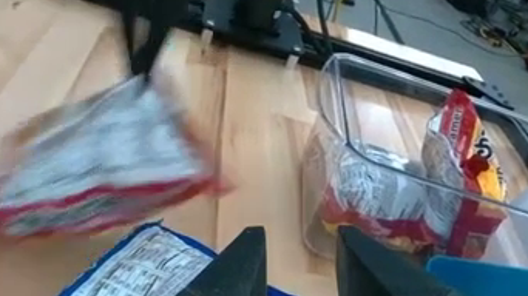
Prompt: Tell me whether the jaws would still fall short of the red-trimmed packet seen at <105, 161> once pushed 30 cm along their axis. True or false?
Response: false

Prompt: how much left or right till im lined up with the red-trimmed packet seen at <105, 161>
Answer in centimetres. Tell me briefly.
Response: Maybe 9.3 cm left.

